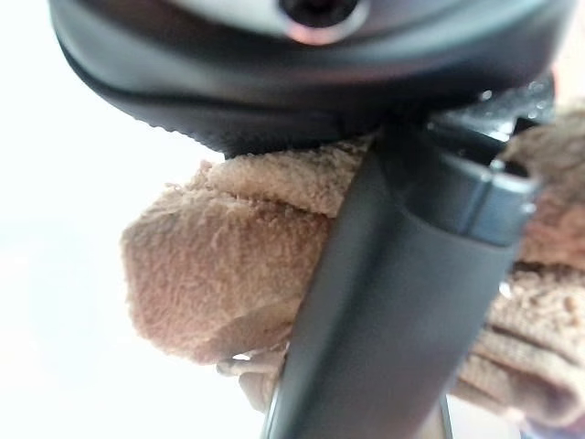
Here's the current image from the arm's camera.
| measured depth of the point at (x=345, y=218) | 0.06 m |
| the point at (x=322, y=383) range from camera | 0.07 m |
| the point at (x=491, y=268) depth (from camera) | 0.05 m |
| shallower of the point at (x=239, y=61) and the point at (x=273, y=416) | The point at (x=239, y=61) |
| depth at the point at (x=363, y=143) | 0.07 m |
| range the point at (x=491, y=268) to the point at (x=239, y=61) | 0.06 m |
